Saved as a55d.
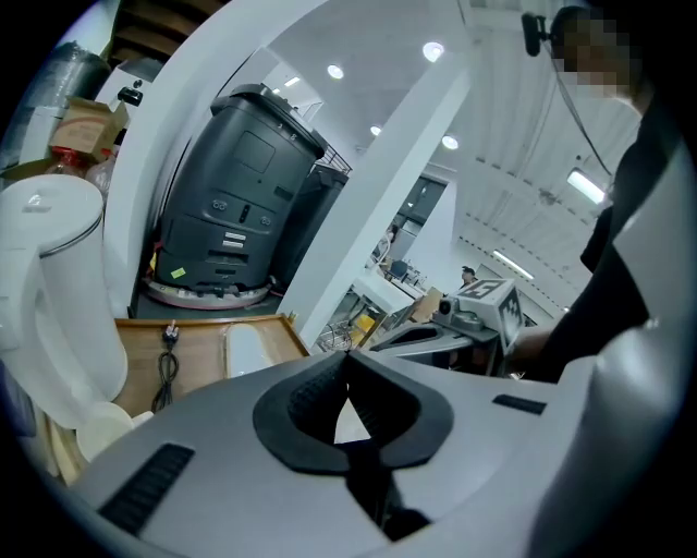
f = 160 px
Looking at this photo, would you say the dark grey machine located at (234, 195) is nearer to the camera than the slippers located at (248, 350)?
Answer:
No.
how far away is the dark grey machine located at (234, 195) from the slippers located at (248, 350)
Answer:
0.600 m.
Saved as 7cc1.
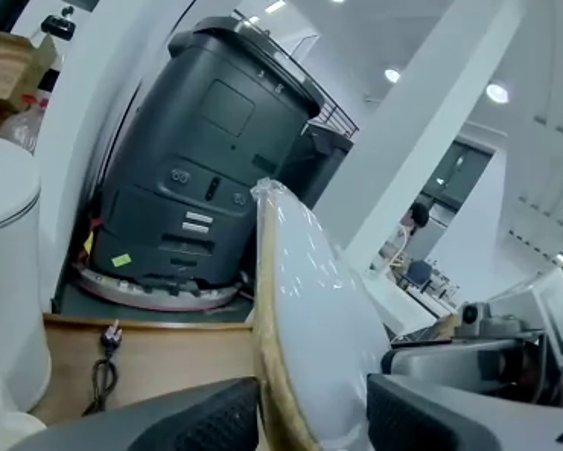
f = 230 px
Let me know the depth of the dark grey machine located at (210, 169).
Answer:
0.763 m.
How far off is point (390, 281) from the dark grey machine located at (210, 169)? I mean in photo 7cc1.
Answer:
1.249 m.
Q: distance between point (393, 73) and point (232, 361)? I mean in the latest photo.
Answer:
6.823 m.
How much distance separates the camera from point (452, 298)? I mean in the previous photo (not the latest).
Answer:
0.198 m.
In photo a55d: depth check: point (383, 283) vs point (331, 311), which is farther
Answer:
Point (383, 283).
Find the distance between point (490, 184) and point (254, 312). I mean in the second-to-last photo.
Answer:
3.338 m.
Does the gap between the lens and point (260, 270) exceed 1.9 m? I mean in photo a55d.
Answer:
No.
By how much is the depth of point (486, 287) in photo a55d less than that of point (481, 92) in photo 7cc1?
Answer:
0.520 m.
